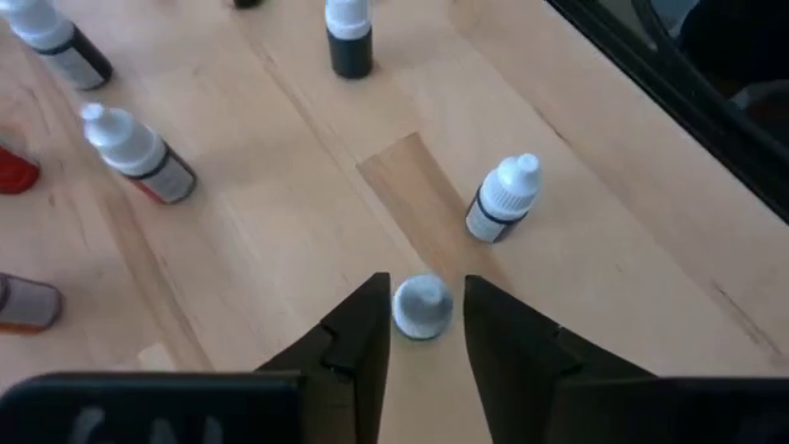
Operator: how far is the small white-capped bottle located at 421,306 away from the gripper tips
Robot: 0.2 in.
